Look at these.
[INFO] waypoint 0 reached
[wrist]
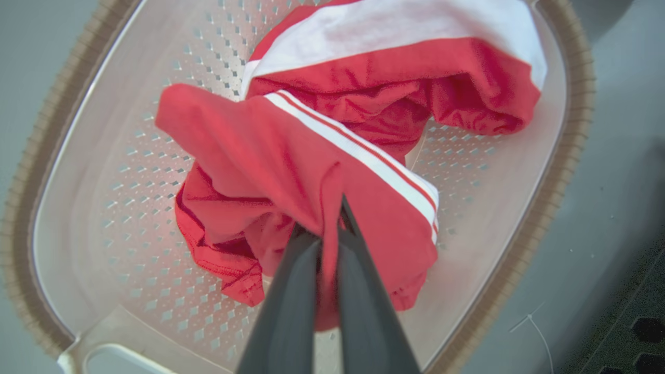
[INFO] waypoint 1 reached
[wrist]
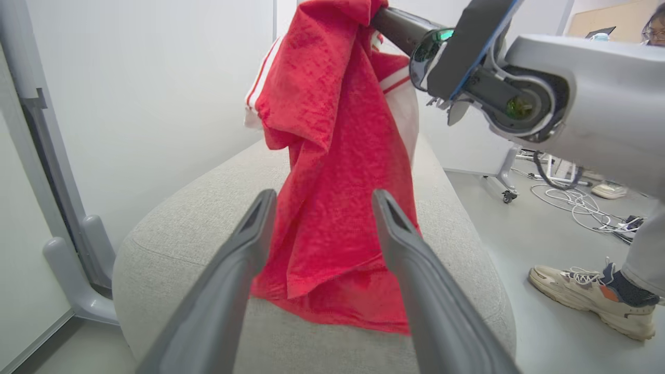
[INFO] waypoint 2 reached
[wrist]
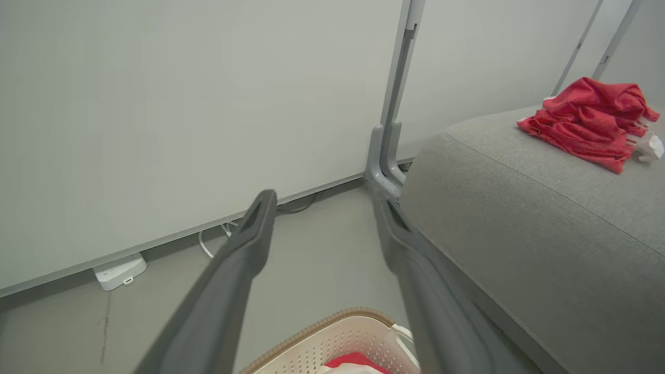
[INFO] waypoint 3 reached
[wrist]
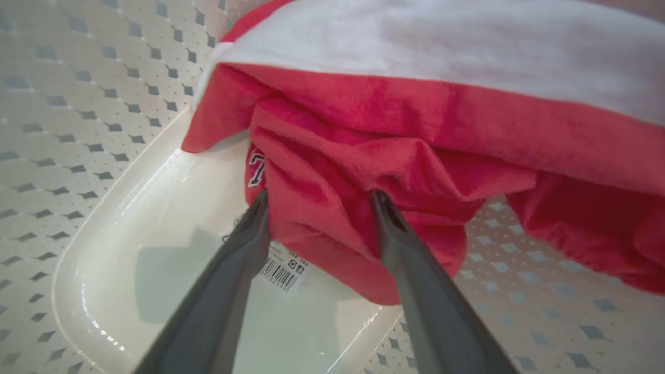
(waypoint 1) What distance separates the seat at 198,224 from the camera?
0.356 m
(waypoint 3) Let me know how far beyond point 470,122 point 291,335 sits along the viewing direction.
0.087 m
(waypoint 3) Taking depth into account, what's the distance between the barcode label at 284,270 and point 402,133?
0.121 m
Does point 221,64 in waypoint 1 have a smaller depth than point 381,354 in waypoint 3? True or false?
false
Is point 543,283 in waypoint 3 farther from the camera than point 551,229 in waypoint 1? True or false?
false
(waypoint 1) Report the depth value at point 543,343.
0.586 m
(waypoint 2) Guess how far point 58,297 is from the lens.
0.523 m
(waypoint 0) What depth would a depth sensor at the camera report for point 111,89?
0.132 m
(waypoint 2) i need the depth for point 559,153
0.405 m
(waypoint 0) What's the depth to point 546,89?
0.138 m
